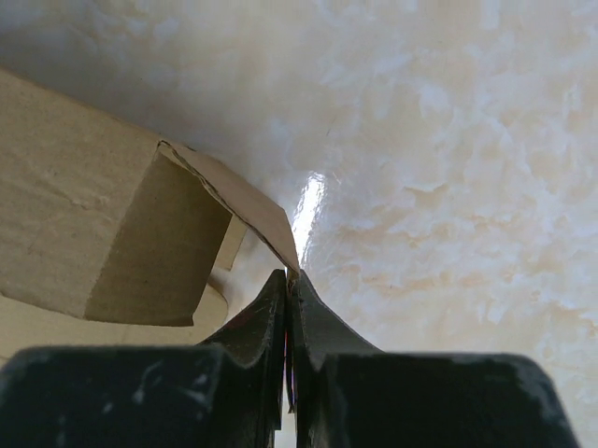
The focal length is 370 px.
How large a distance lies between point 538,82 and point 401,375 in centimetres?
24.6

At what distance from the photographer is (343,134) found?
0.200 meters

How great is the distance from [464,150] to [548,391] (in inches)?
8.17

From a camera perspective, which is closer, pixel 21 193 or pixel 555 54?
pixel 21 193

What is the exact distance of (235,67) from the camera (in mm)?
183

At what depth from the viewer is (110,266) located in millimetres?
101

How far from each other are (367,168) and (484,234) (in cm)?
9.1

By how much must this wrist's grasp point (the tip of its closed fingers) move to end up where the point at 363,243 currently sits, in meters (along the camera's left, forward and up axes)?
(-0.042, 0.069, 0.011)

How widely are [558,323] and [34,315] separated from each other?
1.089 ft

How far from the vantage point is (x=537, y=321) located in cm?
25.6

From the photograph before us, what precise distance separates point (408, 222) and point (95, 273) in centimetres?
17.2

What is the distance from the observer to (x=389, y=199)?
0.214 m

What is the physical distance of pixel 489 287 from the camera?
0.792 ft

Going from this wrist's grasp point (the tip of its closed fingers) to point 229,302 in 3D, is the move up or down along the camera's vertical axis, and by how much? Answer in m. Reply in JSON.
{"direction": "down", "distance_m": 0.024}

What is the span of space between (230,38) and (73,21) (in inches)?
2.79

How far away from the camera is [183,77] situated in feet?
0.589

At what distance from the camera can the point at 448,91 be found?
0.205 metres

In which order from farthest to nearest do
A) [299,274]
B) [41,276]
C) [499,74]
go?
[499,74] > [299,274] > [41,276]

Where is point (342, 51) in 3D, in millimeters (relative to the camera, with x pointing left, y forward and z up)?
(-23, 190, 92)

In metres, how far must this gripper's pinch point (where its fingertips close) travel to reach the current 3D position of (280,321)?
0.054

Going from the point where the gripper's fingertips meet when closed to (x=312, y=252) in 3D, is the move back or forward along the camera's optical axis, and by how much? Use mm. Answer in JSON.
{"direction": "forward", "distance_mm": 64}

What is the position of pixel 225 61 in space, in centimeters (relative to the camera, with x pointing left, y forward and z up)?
(3.6, 18.1, 8.3)

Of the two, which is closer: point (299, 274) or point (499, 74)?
point (299, 274)

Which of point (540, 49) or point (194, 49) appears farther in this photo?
point (540, 49)

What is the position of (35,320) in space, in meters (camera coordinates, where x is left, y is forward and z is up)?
(0.136, 0.187, -0.048)

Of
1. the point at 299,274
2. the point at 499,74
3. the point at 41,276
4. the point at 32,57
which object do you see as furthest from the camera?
the point at 499,74

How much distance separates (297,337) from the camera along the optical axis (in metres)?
0.082
